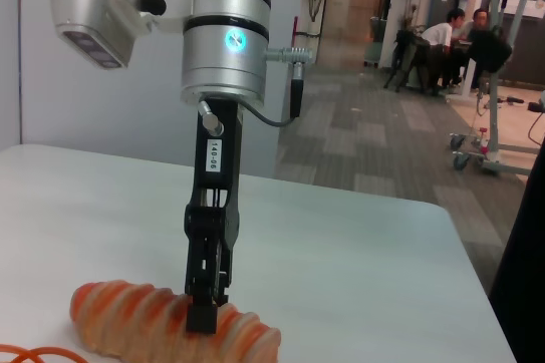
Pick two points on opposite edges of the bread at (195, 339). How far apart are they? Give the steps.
Real size ≈ 14.0 cm
Opposite edges: (70, 308), (277, 360)
Apparent size = √((277 - 70)² + (360 - 308)²) = 213 px
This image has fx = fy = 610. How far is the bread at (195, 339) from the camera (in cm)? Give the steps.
Depth = focal length × real size / apparent size = 610 × 14.0 / 213 = 40.1 cm
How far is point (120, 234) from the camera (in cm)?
58.6
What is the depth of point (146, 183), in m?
0.742
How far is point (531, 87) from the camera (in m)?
4.733
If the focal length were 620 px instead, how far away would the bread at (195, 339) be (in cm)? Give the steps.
Depth = focal length × real size / apparent size = 620 × 14.0 / 213 = 40.8 cm
